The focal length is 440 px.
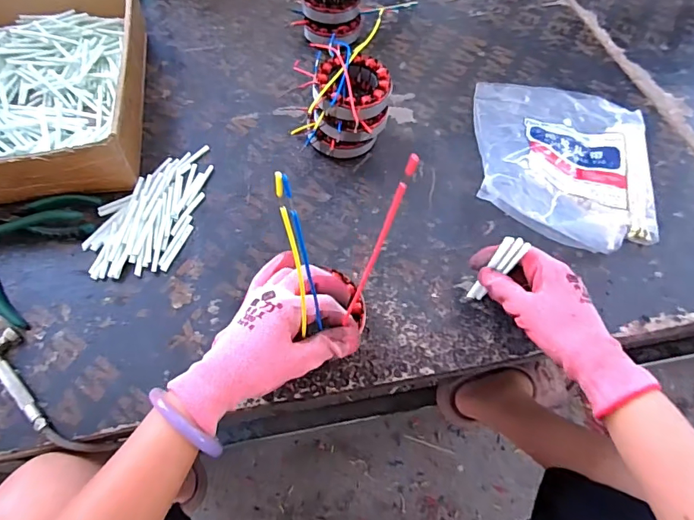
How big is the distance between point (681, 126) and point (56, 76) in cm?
81.6

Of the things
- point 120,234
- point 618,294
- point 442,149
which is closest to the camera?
point 120,234

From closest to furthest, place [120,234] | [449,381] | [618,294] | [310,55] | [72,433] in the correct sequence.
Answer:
[72,433] → [120,234] → [618,294] → [310,55] → [449,381]

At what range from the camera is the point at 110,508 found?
11.57 inches

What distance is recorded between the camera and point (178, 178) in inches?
19.65

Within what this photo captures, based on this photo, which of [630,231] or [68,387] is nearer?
[68,387]

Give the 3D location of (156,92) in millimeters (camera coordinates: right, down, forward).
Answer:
(-265, -232, 563)

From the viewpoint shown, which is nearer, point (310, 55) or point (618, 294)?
point (618, 294)

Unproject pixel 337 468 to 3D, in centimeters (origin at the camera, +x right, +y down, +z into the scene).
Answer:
(-2.7, 40.0, 92.1)

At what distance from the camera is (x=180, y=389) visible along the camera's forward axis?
1.051ft

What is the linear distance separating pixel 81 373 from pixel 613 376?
44.3cm

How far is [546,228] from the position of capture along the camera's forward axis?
47.9cm

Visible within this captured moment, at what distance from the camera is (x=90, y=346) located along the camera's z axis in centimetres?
41.1

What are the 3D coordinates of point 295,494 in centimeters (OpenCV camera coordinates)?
(-10.7, 44.2, 89.7)

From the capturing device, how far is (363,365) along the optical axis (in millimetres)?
437

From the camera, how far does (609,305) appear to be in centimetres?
48.7

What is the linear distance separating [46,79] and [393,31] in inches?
19.75

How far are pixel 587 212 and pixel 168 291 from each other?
1.506 ft

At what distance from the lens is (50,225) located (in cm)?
44.4

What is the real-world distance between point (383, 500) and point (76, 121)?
32.78 inches

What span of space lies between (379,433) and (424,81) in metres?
0.676

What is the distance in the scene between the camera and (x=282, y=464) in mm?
917

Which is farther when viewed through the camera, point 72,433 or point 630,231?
point 630,231
